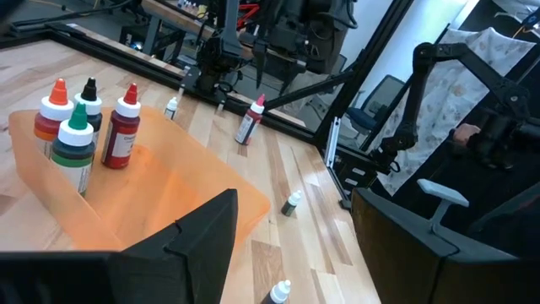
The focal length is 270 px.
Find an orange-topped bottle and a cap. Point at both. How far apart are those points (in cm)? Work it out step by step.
Orange-topped bottle: at (56, 105), depth ~ 27.9 cm
Cap: at (76, 133), depth ~ 26.1 cm
Gap across the image ~ 4.5 cm
Depth gap = 27.9 - 26.1 = 1.8 cm
Total distance = sqrt(gap across the image**2 + depth gap**2) = sqrt(4.5**2 + 1.8**2) = 4.8 cm
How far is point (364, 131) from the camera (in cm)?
364.4
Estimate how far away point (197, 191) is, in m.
0.421
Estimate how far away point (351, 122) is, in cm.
376.0
